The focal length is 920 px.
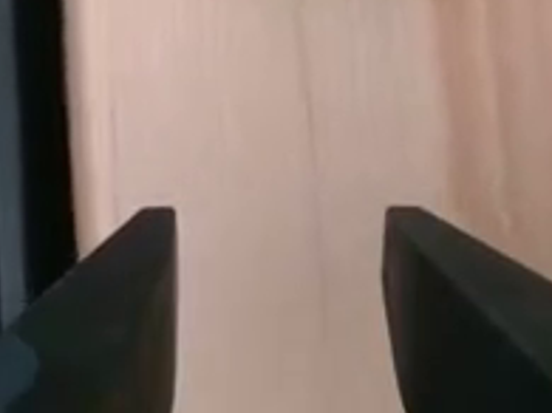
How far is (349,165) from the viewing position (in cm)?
15.5

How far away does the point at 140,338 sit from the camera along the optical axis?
7.6cm

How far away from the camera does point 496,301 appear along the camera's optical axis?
3.26 inches

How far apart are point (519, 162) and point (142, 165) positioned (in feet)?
0.22

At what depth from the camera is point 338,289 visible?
0.16 m

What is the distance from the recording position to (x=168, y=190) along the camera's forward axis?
0.554ft

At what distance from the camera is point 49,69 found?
0.18 metres

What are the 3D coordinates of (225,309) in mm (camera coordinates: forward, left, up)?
(166, 9, -18)

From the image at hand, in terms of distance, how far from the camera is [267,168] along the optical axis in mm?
161

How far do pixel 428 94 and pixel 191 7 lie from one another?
0.152 ft

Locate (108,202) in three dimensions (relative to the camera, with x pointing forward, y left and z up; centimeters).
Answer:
(17.4, 3.2, 0.1)

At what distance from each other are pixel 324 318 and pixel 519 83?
0.165 feet

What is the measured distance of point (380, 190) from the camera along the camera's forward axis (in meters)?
0.15

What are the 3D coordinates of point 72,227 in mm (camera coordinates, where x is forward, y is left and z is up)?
(183, 41, -4)

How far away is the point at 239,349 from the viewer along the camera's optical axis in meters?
0.17
